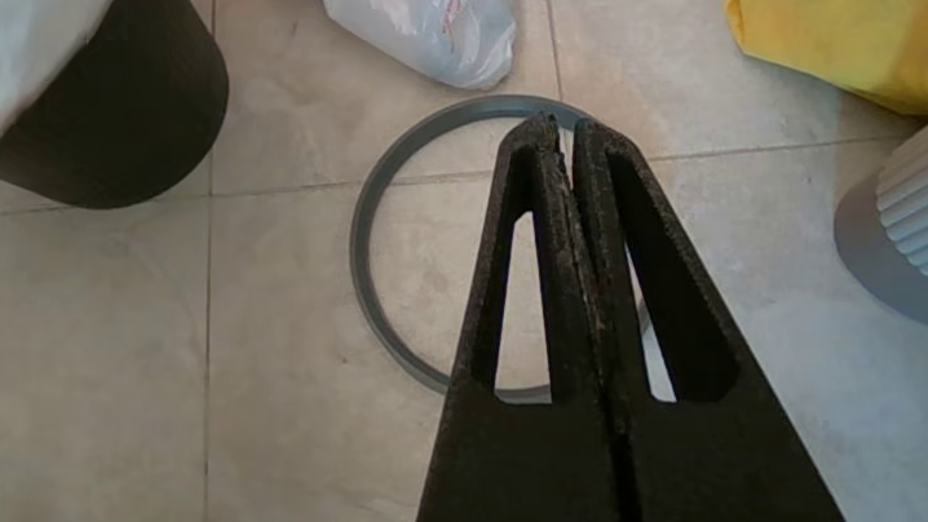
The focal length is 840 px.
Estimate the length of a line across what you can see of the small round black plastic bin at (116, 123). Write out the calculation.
True span: about 18.0 cm
Edges: (58, 202), (198, 16)
Span in the image = sqrt((198 - 58)^2 + (202 - 16)^2) = 233 px
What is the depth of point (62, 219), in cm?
69.6
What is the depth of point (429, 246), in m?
0.692
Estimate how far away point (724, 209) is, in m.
0.709
